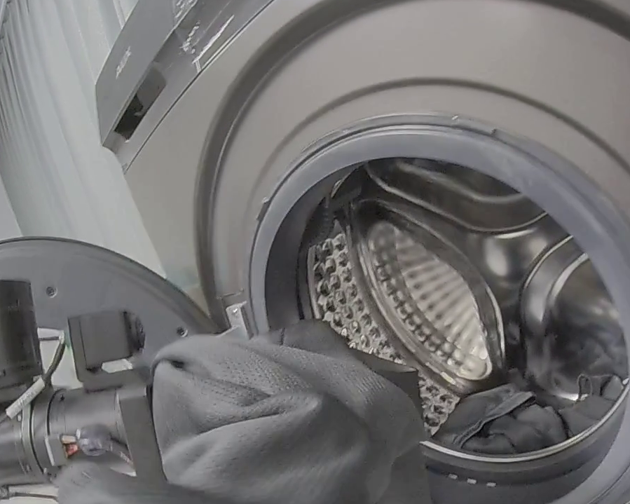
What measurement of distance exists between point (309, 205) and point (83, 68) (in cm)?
171.3

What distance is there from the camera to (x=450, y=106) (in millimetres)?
178

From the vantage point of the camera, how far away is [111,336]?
0.179m

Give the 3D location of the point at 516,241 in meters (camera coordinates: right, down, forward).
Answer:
(0.246, -0.024, 0.424)

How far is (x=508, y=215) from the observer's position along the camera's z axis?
0.423m

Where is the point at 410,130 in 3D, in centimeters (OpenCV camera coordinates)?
(4.8, -6.4, 18.9)

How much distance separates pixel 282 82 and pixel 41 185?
2.943m

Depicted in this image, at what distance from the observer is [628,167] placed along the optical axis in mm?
131

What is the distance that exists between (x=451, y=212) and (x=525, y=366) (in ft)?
0.808

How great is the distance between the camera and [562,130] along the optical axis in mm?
147

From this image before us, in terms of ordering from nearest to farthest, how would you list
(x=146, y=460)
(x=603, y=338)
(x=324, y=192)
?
(x=146, y=460) → (x=324, y=192) → (x=603, y=338)

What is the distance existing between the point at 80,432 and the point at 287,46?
245 mm

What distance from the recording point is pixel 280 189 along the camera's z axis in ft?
0.862

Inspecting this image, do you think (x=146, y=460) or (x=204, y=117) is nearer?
(x=146, y=460)

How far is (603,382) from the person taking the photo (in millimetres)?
375

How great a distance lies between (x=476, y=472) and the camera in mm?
286

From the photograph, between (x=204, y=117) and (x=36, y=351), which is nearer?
(x=36, y=351)

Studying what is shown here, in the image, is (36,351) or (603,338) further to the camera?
(603,338)

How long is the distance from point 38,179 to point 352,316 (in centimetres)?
288.6

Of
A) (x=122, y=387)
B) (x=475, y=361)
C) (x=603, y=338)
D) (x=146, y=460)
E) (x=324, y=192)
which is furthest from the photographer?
(x=475, y=361)

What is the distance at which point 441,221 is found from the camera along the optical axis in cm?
49.1

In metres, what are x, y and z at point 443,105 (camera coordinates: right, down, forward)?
(0.063, -0.076, 0.180)

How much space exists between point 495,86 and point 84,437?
25.8 cm
